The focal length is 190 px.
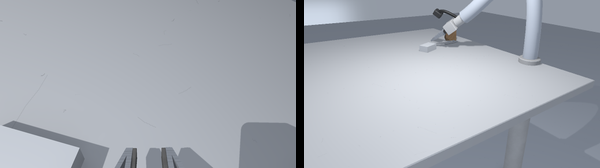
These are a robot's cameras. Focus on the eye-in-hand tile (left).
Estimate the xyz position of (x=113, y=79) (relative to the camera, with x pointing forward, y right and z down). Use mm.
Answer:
(182, -32, -4)

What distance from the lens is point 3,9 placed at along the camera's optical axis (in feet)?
0.69

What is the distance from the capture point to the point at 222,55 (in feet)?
0.74

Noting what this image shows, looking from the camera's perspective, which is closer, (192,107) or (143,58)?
(192,107)

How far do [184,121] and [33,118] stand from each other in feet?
0.40

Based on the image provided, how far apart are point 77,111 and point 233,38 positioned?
204 millimetres

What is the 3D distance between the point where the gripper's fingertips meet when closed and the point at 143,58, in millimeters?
107

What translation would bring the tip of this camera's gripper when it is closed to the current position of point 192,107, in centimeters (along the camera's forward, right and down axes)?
(5.8, 4.1, -2.1)

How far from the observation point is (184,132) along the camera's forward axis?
0.16 metres

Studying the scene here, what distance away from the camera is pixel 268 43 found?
0.823 ft

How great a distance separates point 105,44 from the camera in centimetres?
20.5

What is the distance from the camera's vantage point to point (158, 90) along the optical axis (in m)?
0.18

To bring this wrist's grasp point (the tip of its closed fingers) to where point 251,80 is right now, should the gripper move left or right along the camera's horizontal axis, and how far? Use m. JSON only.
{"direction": "right", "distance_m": 0.111}

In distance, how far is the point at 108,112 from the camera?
16.3cm

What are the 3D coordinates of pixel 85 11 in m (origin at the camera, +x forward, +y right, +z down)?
(0.230, -0.073, -0.085)

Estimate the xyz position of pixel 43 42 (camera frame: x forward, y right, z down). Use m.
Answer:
(0.194, -0.105, -0.042)

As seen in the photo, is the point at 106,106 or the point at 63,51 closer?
the point at 106,106

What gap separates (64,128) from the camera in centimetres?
15.0

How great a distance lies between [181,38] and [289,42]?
0.15 m

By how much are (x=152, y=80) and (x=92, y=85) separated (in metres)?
0.06

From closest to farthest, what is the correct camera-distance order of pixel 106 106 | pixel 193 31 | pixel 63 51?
1. pixel 106 106
2. pixel 63 51
3. pixel 193 31

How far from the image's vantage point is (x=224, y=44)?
0.24 meters

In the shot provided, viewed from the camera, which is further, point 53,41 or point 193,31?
point 193,31

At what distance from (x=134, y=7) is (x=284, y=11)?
0.24 metres

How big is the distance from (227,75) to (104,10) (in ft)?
0.53

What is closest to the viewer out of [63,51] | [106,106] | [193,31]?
[106,106]
